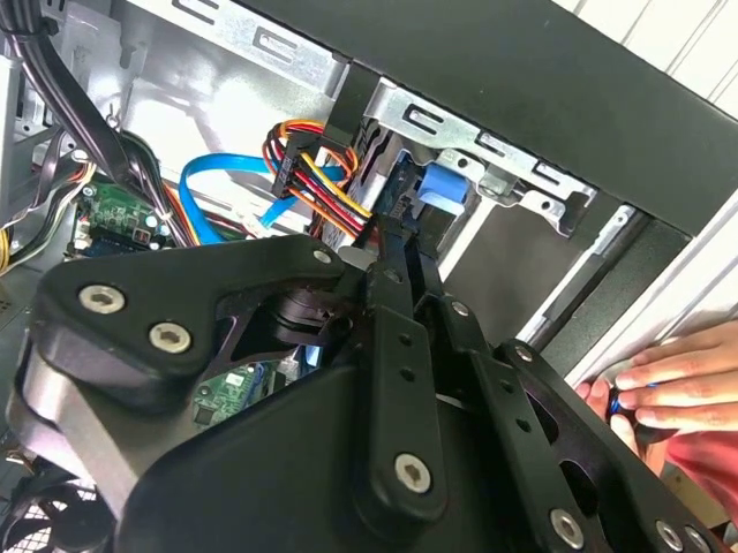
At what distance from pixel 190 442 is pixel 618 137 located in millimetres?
143

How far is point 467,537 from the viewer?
0.216 feet

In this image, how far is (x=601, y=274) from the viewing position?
166 mm

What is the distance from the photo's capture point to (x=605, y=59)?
0.419 ft

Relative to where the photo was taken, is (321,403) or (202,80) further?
(202,80)

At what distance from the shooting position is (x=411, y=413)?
7.4 cm

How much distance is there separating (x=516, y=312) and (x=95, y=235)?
27.9cm

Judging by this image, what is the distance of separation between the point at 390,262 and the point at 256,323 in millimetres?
42

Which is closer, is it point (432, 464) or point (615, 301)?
point (432, 464)

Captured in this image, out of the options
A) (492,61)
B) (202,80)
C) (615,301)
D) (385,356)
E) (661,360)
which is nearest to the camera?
(385,356)

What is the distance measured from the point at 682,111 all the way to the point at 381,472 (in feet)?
0.463

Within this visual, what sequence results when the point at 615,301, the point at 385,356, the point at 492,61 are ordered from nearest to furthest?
the point at 385,356 → the point at 492,61 → the point at 615,301

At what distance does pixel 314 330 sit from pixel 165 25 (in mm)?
247

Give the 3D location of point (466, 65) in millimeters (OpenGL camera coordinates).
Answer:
(28, 59, -127)

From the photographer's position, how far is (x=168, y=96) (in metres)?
0.288

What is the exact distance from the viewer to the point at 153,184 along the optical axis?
0.786 feet

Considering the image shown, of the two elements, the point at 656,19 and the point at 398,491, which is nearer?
the point at 398,491

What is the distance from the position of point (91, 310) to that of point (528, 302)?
0.597ft

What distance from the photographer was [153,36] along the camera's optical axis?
0.270 m

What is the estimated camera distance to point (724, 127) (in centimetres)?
13.9

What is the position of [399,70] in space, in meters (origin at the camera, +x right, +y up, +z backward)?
(0.009, 0.057, -0.127)

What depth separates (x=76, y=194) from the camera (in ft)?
0.974

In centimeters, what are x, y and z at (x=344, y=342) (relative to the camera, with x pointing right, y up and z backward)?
(-0.6, -1.7, -11.3)
